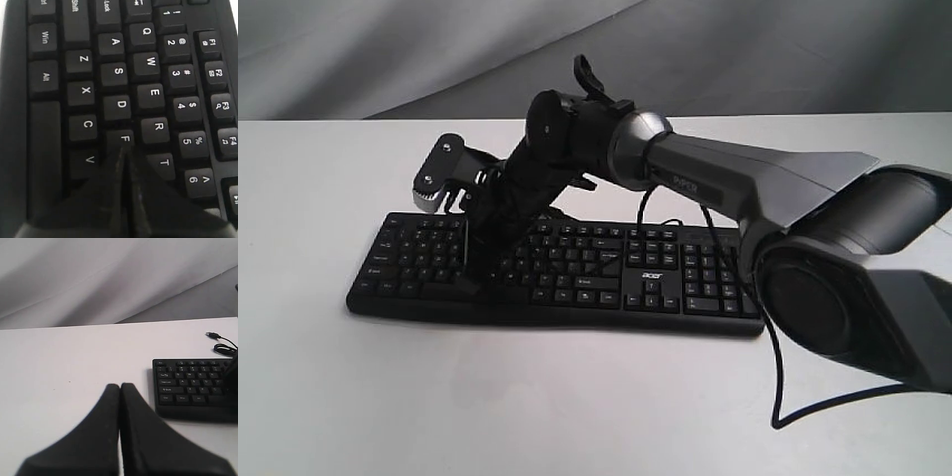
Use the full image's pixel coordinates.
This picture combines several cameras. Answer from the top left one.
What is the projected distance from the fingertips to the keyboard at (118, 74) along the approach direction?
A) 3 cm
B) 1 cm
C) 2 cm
A)
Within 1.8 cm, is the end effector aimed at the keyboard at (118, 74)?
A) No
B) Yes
A)
